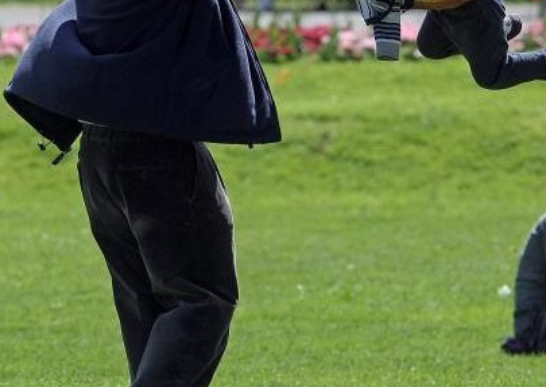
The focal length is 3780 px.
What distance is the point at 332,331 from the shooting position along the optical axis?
19481mm

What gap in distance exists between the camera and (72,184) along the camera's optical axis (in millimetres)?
30053

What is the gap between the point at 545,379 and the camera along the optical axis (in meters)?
16.4

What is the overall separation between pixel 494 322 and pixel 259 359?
235 centimetres

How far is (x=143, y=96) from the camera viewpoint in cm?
1109

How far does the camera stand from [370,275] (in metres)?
22.8

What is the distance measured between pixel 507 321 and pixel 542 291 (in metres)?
1.83

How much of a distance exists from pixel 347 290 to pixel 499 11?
925cm

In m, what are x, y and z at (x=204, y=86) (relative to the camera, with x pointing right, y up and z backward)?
(-0.20, 0.31, -11.16)

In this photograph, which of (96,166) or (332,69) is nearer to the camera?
(96,166)

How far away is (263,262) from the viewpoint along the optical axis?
23.8m

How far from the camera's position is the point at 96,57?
11.2 metres

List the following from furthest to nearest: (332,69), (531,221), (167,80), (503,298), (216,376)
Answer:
(332,69), (531,221), (503,298), (216,376), (167,80)

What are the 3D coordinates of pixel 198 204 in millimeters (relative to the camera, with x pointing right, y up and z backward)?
(-224, -33, -11434)

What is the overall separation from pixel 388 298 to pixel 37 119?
31.9 feet

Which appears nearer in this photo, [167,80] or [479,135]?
[167,80]

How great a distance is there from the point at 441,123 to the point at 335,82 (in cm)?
219

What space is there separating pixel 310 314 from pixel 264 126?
29.8 ft

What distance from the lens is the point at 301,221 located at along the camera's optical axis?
2706 cm

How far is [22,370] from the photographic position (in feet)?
57.4

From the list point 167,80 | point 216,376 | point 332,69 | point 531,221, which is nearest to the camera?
point 167,80

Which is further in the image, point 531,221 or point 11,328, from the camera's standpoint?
point 531,221

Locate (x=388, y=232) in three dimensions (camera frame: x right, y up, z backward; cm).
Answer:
(80, -27, -2614)
